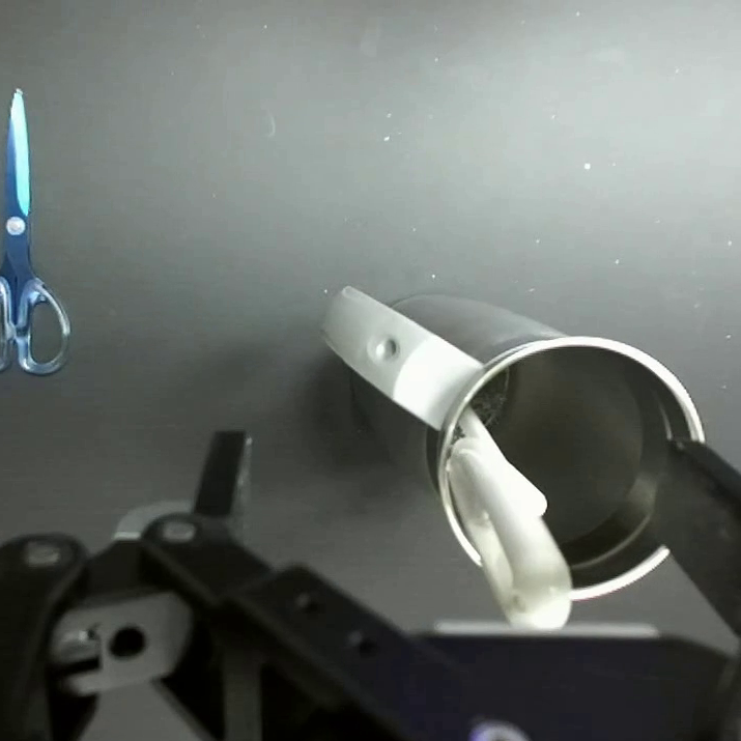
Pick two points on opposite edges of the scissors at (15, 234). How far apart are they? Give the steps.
Actual span ≈ 15.5 cm
Endpoints: (15, 92), (15, 361)
Span in pixels = 361 − 92 = 269 px
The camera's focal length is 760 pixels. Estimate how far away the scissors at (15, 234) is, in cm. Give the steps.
Depth = focal length × actual span / span in pixels = 760 × 15.5 / 269 = 43.8 cm
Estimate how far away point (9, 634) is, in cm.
9.1
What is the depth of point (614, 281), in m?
0.467
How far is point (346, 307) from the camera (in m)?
0.286
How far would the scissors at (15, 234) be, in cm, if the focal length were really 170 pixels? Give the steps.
Depth = focal length × actual span / span in pixels = 170 × 15.5 / 269 = 9.8 cm
